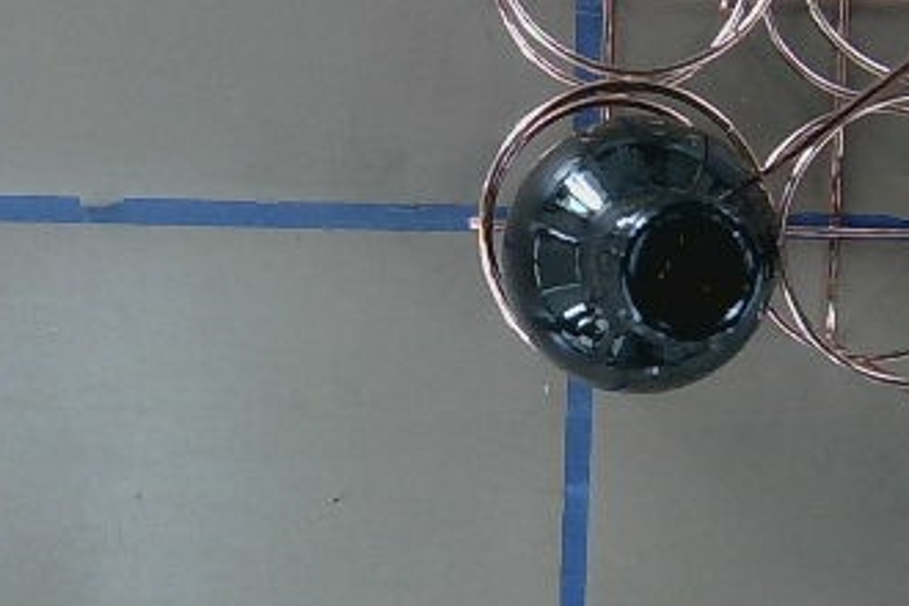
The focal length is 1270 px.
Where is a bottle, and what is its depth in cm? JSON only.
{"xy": [637, 252], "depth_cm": 22.7}
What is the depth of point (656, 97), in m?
0.450
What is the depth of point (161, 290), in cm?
48.0
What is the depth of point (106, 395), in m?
0.484
